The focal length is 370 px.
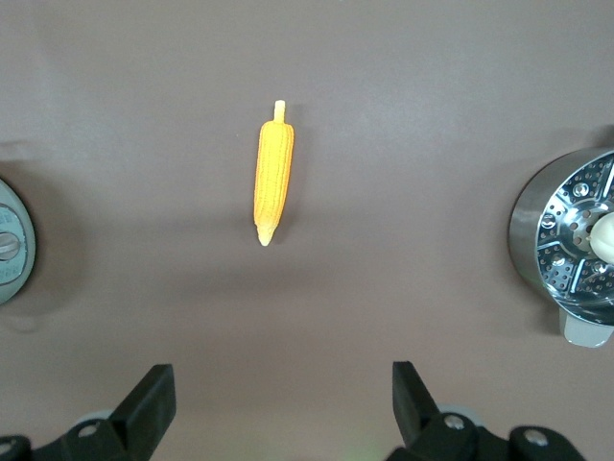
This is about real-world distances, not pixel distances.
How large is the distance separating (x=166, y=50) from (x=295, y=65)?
19.3 centimetres

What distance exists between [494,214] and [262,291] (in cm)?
37.8

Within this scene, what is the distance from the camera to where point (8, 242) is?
1.742 feet

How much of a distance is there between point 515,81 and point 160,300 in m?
0.638

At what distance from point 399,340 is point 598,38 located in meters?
0.512

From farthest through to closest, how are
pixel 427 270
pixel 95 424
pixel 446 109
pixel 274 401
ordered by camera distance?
pixel 274 401 > pixel 427 270 > pixel 446 109 > pixel 95 424

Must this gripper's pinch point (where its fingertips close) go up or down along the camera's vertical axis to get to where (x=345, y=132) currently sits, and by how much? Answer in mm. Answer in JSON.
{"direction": "up", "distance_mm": 207}

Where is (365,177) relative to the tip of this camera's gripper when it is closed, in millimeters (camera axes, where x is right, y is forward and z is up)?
(94, 394, 142)

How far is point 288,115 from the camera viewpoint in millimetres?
549

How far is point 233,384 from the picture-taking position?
640 millimetres

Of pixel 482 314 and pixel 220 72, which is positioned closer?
pixel 220 72

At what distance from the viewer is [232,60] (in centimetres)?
53.9

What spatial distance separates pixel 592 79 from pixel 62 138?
2.575ft

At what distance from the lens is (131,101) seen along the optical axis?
1.838 ft

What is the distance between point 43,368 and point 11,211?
29.9 cm

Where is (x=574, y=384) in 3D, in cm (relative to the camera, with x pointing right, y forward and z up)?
(43.0, 59.6, -24.7)

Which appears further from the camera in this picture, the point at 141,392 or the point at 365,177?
the point at 365,177

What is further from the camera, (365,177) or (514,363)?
(514,363)

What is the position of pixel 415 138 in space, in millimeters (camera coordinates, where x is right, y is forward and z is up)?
(156, 542, 136)

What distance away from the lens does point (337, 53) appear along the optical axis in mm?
527

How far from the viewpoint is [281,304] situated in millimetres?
606

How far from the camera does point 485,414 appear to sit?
2.024 feet

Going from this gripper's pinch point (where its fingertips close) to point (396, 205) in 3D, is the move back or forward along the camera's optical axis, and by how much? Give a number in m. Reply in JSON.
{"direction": "forward", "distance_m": 0.398}

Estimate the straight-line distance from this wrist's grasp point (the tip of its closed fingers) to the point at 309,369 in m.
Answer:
0.491

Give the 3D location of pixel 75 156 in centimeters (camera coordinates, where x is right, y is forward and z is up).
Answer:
(-37.0, 58.2, 12.0)

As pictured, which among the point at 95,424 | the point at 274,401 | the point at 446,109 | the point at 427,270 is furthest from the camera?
the point at 274,401

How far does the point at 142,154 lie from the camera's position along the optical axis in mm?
574
